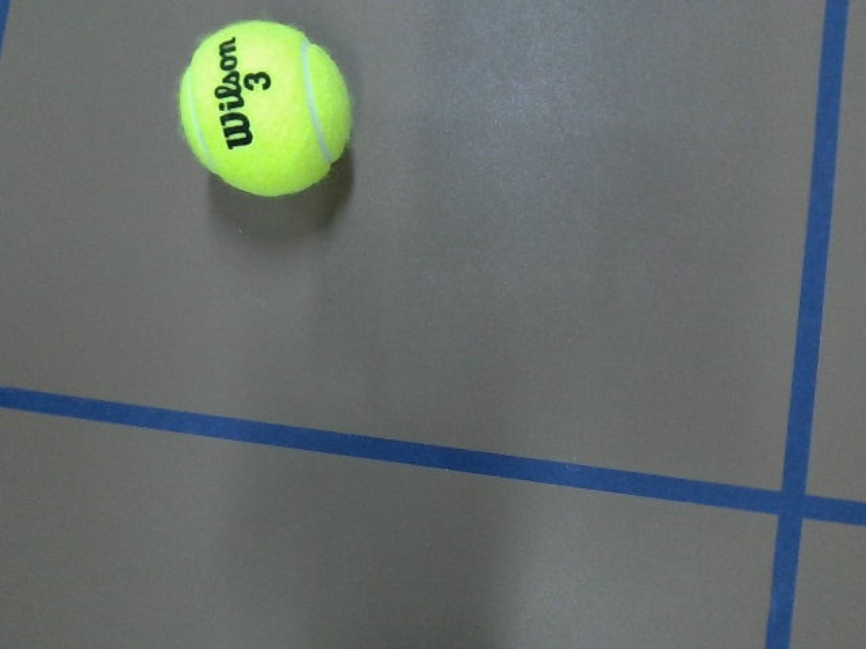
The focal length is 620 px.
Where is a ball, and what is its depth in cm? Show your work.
Position in the image: (265, 104)
Edge pixels: (214, 174), (313, 43)
Span in pixels = √((313 − 214)² + (174 − 43)²) = 164 px
Actual span ≈ 6.5 cm
Depth = focal length × actual span ÷ span in pixels = 620 × 6.5 ÷ 164 = 24.6 cm
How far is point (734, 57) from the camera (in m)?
0.282
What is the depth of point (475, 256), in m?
0.286
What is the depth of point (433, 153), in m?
0.291
